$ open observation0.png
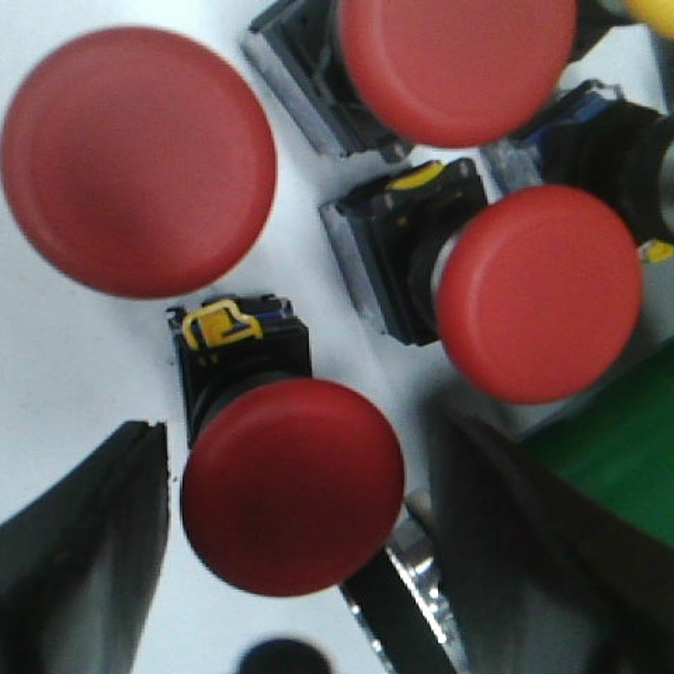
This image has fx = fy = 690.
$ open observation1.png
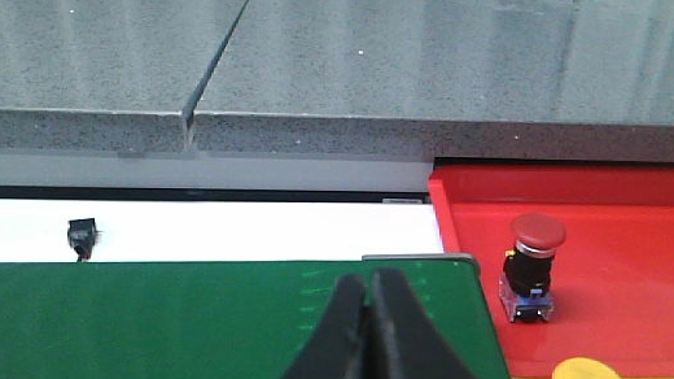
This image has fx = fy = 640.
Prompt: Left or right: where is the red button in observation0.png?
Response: left

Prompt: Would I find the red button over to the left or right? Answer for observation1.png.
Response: right

